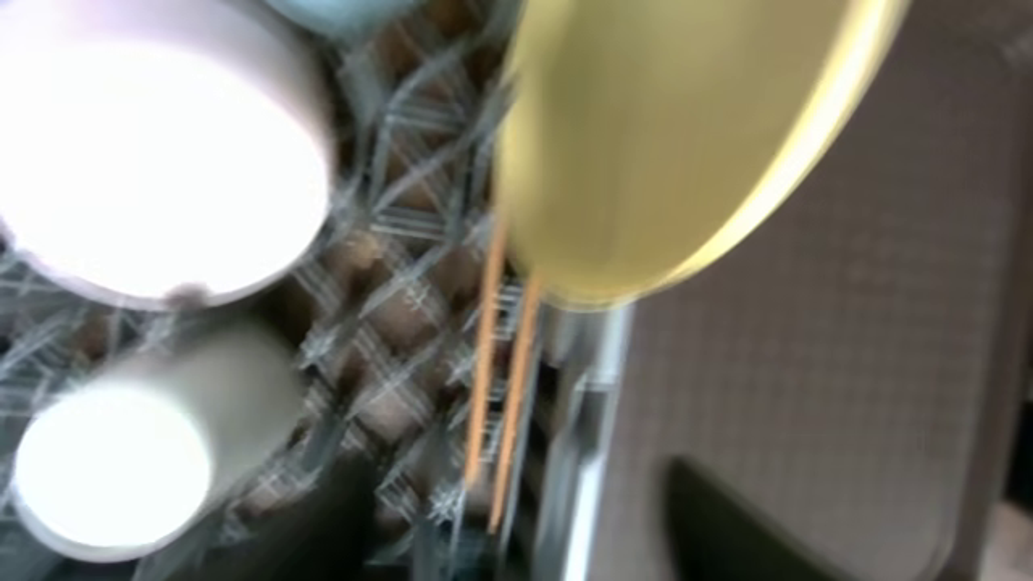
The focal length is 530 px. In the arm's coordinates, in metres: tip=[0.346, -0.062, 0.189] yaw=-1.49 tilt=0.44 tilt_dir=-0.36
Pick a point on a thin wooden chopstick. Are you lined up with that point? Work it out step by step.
Thin wooden chopstick: pixel (514, 402)
Where the gripper would land: (447, 333)
Offset right in the image ≈ 0.034 m
Offset up in the image ≈ -0.036 m
Image right, in the arm's axes = (cos(yaw), sin(yaw)) = (cos(-1.49), sin(-1.49)) = (0.081, -0.997)
Image up, in the arm's axes = (-sin(yaw), cos(yaw)) = (0.997, 0.081)
Move = offset right × image right + offset up × image up = 0.034 × (0.081, -0.997) + (-0.036) × (0.997, 0.081) = (-0.033, -0.037) m
Target = tip + move = (0.346, -0.062) + (-0.033, -0.037) = (0.313, -0.099) m
Distance to move = √((-0.033)² + (-0.037)²) = 0.050 m
Lined up (within 0.02 m)? 0.050 ≥ 0.02, so no
